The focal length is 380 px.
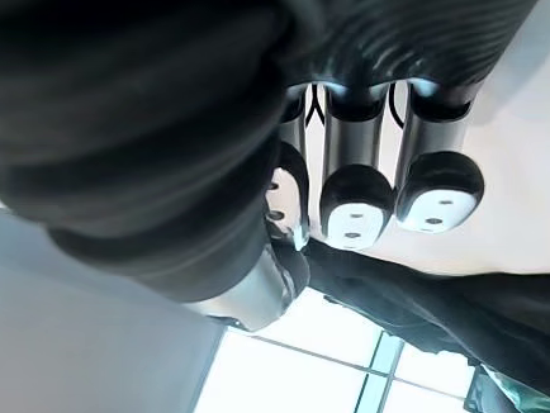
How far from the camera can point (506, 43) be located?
0.085 meters

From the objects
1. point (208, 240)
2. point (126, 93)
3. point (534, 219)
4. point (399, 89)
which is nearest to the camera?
point (126, 93)

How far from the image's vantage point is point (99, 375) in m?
1.364

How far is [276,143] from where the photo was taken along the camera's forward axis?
0.277ft

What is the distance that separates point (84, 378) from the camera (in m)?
1.341

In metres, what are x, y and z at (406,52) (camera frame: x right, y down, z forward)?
(0.027, -0.031, 0.082)

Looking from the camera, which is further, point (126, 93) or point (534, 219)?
point (534, 219)

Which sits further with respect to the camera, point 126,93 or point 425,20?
point 425,20

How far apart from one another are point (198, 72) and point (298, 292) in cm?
11.5

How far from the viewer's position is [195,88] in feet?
0.181

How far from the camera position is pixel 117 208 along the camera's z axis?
0.198 feet

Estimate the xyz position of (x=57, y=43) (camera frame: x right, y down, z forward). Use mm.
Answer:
(-25, -18, 47)

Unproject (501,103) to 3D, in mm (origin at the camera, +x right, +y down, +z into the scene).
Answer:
(96, -43, 164)

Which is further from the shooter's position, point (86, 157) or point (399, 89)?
point (399, 89)

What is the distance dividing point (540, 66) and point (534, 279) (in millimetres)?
195

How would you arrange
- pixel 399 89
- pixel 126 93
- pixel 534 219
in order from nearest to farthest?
pixel 126 93 < pixel 399 89 < pixel 534 219

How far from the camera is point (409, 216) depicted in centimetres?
10.7

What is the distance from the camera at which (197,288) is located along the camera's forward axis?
0.089 metres

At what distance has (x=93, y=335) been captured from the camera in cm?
137.0

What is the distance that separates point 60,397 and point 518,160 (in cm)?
157.1

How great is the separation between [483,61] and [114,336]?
1.552 m

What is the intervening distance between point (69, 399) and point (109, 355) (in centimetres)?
19.0

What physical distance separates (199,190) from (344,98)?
0.196 ft
